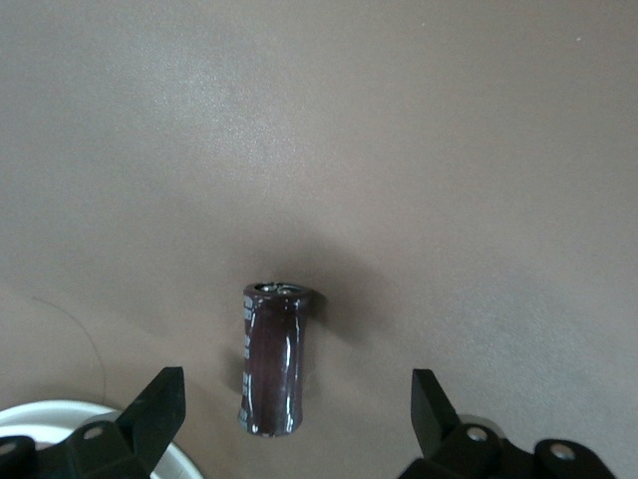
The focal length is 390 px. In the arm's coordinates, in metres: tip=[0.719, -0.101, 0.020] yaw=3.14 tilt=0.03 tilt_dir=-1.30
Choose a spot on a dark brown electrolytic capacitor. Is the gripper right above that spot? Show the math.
Dark brown electrolytic capacitor: at (275, 306)
Where the gripper would land: (298, 388)
Offset right in the image ~ -0.008 m
Offset up in the image ~ 0.036 m
Image right, in the arm's axes = (cos(yaw), sin(yaw)) = (cos(3.14), sin(3.14)) = (-1.000, 0.002)
Image up, in the arm's axes = (-sin(yaw), cos(yaw)) = (-0.002, -1.000)
Move = offset right * image right + offset up * image up = -0.008 * (-1.000, 0.002) + 0.036 * (-0.002, -1.000) = (0.008, -0.036) m
Target = tip + move = (0.719, -0.101) + (0.008, -0.036) = (0.727, -0.137) m
Length of the move = sqrt(0.008**2 + (-0.036)**2) = 0.037 m
Lined up (within 0.02 m)? 0.037 >= 0.02, so no
